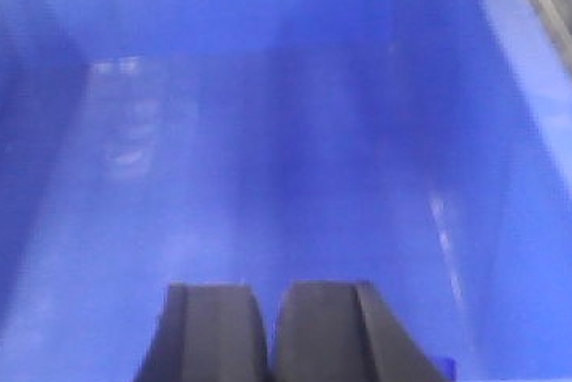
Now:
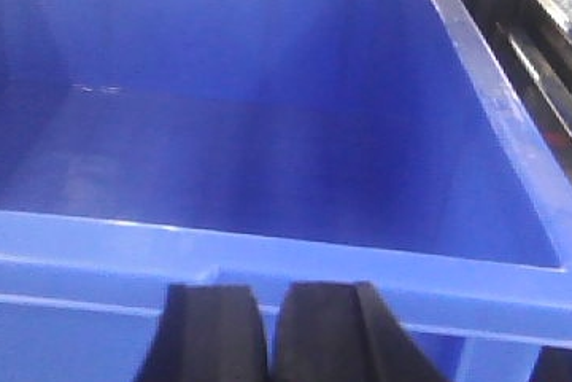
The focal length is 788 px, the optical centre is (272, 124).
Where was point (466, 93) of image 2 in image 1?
[509, 82]
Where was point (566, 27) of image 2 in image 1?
out of view
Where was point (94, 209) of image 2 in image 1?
[133, 214]
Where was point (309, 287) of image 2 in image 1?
on the gripper
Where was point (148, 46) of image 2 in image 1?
[158, 10]
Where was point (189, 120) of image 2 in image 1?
[216, 83]
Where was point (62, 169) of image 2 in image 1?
[94, 171]
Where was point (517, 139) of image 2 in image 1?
out of view
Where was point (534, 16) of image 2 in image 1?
out of view
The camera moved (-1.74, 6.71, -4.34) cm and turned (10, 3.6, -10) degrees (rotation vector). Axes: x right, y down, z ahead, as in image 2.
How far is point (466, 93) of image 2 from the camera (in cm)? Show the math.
Same point in image 1: (509, 82)
Lens distortion: small
Without the rotation = (509, 82) rotated by (-10, -3.6, 10) degrees = (450, 256)
Disparity in y = 256 − 93 = 163 px
Pixels from centre = 256 − 124 = 132 px
Depth = (focal length × move down − pixels from centre × move ahead) / disparity = (788 × 6.71 − 132 × (-4.34)) / 163 = (5287.48 − (-572.88)) / 163 = 5860.36 / 163 = 36.0 cm
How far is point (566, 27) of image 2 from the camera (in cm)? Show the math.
Same point in image 1: out of view, so can't triangulate
Estimated depth ≈ 94.8 cm
